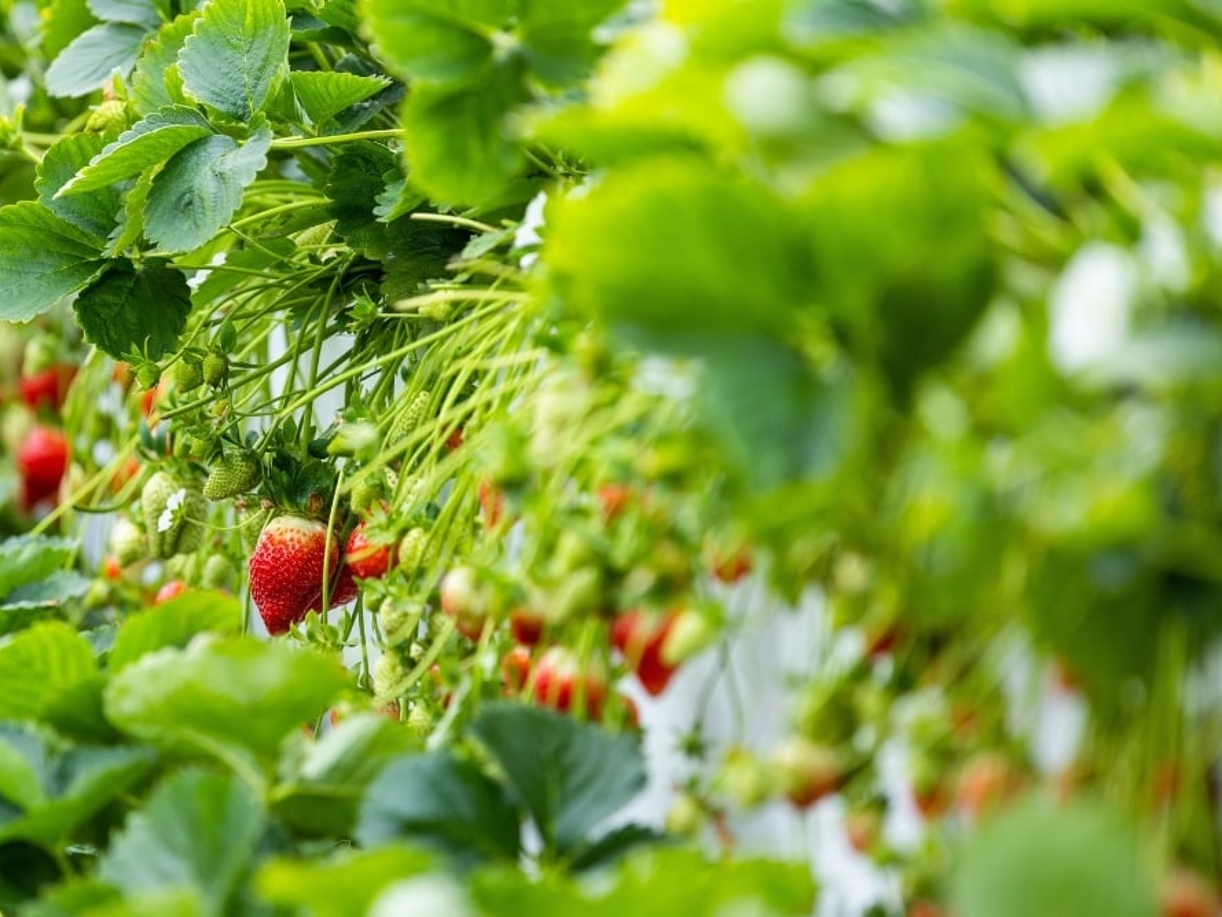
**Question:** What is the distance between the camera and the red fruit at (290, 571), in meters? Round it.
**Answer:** around 0.90 meters

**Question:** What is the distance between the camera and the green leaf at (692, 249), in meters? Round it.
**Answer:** around 0.58 meters

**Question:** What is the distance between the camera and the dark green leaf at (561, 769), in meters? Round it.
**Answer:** around 0.69 meters

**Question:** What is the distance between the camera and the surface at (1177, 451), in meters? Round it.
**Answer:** around 0.57 meters

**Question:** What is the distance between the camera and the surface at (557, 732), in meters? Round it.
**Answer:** around 0.69 meters

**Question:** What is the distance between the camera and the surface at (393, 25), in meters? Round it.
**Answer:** around 0.72 meters

